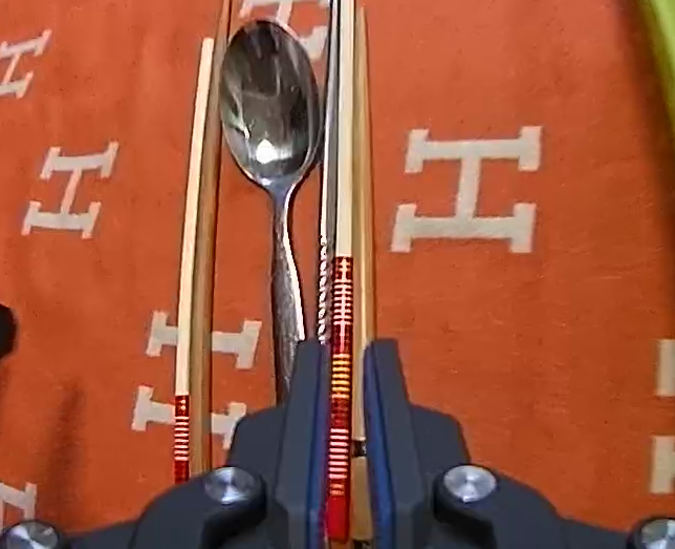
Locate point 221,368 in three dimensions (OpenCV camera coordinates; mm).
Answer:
(-40, 33, 219)

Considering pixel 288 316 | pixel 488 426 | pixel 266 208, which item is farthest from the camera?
pixel 266 208

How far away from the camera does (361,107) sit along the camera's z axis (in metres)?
0.228

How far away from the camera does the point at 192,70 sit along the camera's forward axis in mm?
266

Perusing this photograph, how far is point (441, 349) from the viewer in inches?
7.71

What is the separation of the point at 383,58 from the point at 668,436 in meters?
0.166

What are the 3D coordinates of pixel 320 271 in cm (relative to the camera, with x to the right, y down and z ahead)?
(-0.6, -0.1, 21.1)

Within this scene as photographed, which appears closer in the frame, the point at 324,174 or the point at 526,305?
the point at 526,305

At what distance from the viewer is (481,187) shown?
0.206 metres

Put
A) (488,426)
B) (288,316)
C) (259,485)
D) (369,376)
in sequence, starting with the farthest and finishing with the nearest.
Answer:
1. (288,316)
2. (488,426)
3. (369,376)
4. (259,485)

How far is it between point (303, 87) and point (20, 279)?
0.509 feet

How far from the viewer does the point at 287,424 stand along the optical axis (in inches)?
3.82

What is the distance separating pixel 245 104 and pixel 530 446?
152 millimetres

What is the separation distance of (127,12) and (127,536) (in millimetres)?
284

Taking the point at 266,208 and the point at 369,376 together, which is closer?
the point at 369,376

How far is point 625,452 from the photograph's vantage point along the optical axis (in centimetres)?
16.8

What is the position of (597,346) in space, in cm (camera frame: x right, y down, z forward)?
(7.6, 2.3, 17.9)

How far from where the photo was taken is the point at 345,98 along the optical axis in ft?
0.749

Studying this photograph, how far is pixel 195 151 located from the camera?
0.246 metres

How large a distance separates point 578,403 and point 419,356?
0.051 meters

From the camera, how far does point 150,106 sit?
26.8 cm

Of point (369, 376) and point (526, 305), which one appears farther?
point (526, 305)

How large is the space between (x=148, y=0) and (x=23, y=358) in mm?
183
